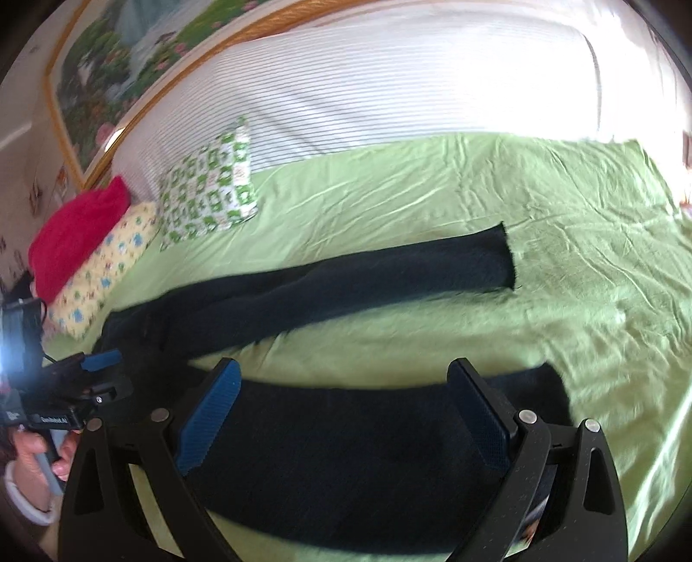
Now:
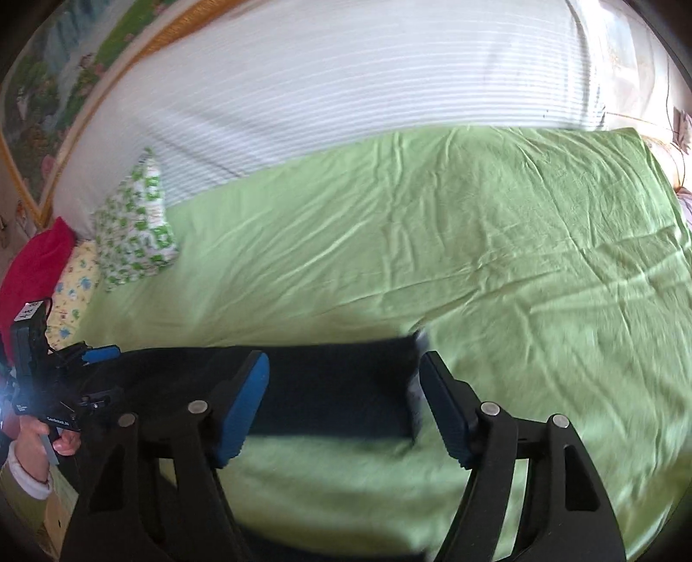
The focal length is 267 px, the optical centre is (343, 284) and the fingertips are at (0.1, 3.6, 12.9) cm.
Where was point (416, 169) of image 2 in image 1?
[476, 158]
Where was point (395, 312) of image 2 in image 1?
[477, 229]
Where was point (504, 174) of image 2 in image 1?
[538, 163]
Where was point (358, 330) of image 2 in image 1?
[455, 234]
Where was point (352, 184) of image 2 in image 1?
[427, 165]
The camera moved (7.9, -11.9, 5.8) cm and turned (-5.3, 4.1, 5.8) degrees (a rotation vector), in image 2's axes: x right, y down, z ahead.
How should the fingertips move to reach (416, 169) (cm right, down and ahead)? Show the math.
Same point in image 1: (476, 158)
Lens distortion: too large to triangulate
Depth by eye: about 29.8 cm
Right of the camera: about 9.0 cm
Down from the camera: about -14.2 cm
From the fingertips = (right, down, depth) - fingertips = (9.0, -14.2, 29.8) - (0.1, 3.6, 12.9) = (8.9, -17.8, 16.9) cm
Between the fingers? no
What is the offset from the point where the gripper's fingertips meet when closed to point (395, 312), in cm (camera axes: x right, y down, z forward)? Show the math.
Same point in image 1: (477, 229)
Lens distortion: too large to triangulate
Depth by eye: about 20.2 cm
Right of the camera = (x - centre x) * depth / focal length = (395 - 343) * 20.2 / 267 = 3.9 cm
Down from the camera = (y - centre y) * depth / focal length = (312 - 284) * 20.2 / 267 = 2.1 cm
From the fingertips = (right, down, depth) - fingertips = (3.9, 2.1, 20.2) - (0.1, 3.6, 12.9) = (3.8, -1.5, 7.3) cm
Between the fingers? no
